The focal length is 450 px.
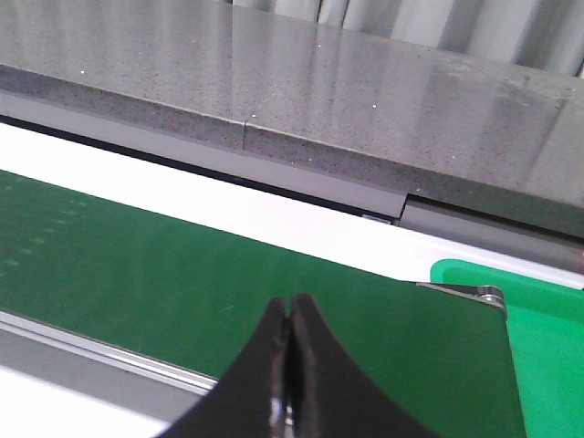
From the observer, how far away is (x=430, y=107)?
716 mm

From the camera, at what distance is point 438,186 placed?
545mm

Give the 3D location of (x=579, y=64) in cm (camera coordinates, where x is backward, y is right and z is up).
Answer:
(-101.2, 65.0, 32.2)

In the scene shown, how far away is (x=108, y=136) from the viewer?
0.629m

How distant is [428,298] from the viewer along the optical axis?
389 millimetres

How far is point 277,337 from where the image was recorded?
0.294ft

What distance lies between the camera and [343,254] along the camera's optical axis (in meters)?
0.532

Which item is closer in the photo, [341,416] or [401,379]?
[341,416]

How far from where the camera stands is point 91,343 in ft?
1.021

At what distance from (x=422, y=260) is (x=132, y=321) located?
35.1cm

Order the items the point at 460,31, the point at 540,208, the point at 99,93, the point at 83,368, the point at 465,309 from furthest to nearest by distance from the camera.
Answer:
the point at 460,31, the point at 99,93, the point at 540,208, the point at 465,309, the point at 83,368

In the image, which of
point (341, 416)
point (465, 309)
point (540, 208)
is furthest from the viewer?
point (540, 208)

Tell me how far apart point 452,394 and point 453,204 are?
287 mm

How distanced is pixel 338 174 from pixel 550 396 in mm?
318

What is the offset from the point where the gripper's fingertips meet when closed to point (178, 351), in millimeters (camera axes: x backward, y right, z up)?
(-196, -79, -67)

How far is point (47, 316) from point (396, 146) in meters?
0.431

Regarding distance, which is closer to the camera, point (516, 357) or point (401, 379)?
point (401, 379)

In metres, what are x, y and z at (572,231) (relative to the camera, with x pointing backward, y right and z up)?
(-0.532, 0.333, -0.027)

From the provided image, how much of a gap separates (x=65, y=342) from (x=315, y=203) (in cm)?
36.7

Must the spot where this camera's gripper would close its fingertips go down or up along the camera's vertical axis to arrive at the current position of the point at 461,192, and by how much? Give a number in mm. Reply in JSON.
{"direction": "up", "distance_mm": 52}

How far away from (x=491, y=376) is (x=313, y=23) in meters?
0.919

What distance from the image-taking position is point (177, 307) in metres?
0.344

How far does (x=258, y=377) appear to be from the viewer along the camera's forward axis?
7.6 centimetres

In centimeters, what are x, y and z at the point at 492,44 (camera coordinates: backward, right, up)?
(-103.3, 46.3, 37.4)

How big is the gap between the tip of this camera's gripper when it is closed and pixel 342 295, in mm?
268

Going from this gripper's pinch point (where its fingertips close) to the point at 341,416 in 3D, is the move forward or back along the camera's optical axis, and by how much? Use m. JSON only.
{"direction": "back", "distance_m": 0.054}
